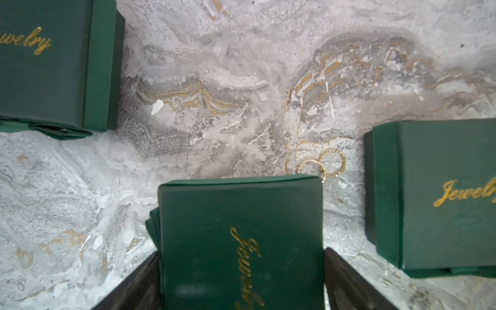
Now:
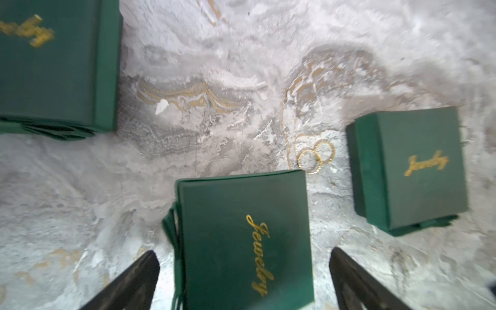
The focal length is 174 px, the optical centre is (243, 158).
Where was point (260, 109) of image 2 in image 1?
[257, 111]
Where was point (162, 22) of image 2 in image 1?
[161, 20]
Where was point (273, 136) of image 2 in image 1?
[271, 142]
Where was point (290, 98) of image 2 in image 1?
[294, 99]
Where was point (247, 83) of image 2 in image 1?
[246, 82]
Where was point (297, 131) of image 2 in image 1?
[301, 137]
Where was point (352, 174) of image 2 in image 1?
[366, 192]
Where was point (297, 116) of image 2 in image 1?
[302, 120]
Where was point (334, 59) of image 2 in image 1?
[357, 51]
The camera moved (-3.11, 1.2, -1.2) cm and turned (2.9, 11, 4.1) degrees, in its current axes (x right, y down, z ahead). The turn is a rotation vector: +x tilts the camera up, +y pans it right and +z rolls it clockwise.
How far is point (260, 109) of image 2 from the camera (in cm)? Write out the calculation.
Same point in image 1: (257, 111)
Lens distortion: small
Corrected for the turn = (257, 111) rotated by (-2.9, -11, -4.1) degrees = (220, 120)
Shift in x = 220 − 260 = -40 px
Pixels from centre = 220 − 243 = -23 px
Depth = (focal length × move right − pixels from centre × move ahead) ÷ shift = (174 × (-3.11) − (-23) × (-1.2)) ÷ (-40) = (-541.14 − 27.6) ÷ (-40) = -568.74 ÷ (-40) = 14.2 cm
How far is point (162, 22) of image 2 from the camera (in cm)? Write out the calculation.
Same point in image 1: (161, 20)
Lens distortion: small, but non-square pixels can throw off triangulation
Depth by eye ≈ 13.4 cm
